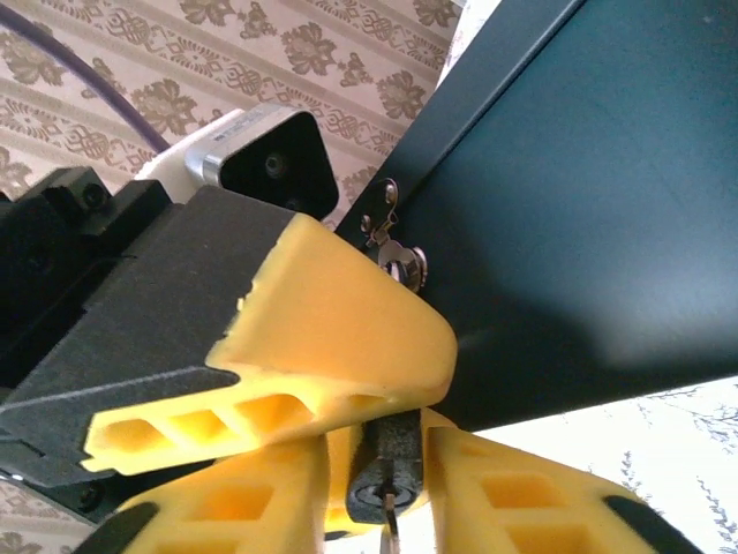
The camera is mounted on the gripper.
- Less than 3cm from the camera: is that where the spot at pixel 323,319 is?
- No
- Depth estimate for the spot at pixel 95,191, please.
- 10.7cm
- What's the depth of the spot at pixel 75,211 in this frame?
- 10.3cm
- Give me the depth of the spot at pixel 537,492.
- 7.0cm
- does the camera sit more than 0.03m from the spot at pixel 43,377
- Yes
